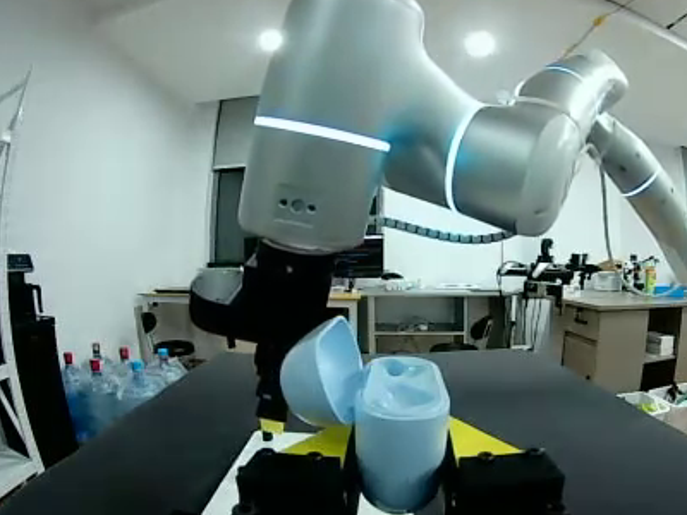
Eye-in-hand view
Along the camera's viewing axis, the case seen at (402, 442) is 0.086 m out.
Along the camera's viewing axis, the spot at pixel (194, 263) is 3.000 m out.
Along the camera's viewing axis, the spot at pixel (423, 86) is 0.229 m out.
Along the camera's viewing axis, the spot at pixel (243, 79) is 2.691 m out.
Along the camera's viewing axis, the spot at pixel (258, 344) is 0.272 m out.
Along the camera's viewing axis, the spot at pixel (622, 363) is 1.443 m out.
